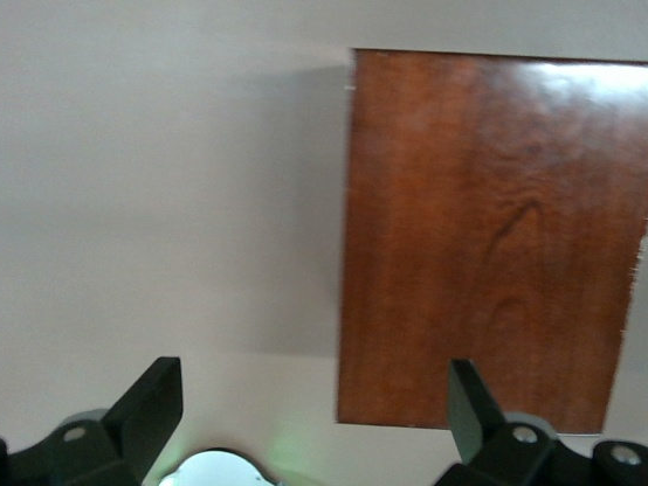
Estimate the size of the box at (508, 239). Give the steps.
True span ~ 30.8 cm
Edges: (500, 402), (518, 57)
Span in pixels = sqrt((518 - 500)**2 + (402 - 57)**2) = 345 px
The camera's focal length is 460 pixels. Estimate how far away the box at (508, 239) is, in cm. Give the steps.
Depth = focal length * true span / span in pixels = 460 * 30.8 / 345 = 41.1 cm
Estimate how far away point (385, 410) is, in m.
0.430
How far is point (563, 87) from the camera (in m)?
0.353
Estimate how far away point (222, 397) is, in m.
0.681
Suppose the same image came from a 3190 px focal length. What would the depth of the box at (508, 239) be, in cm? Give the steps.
Depth = focal length * true span / span in pixels = 3190 * 30.8 / 345 = 284.8 cm
